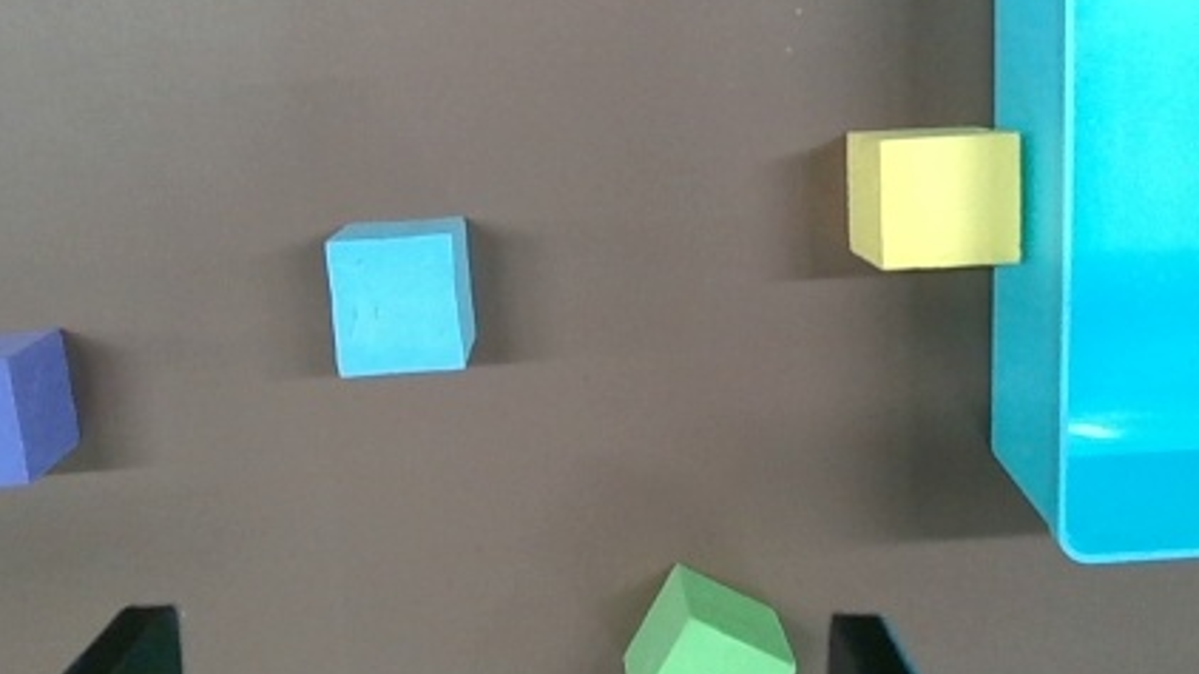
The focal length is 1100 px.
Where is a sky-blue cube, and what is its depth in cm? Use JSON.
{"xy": [399, 277], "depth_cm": 49.5}
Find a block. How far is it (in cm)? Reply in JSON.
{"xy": [708, 661], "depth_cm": 52.3}
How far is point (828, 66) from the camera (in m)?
0.543
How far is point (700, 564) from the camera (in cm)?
58.0
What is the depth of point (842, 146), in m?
0.550
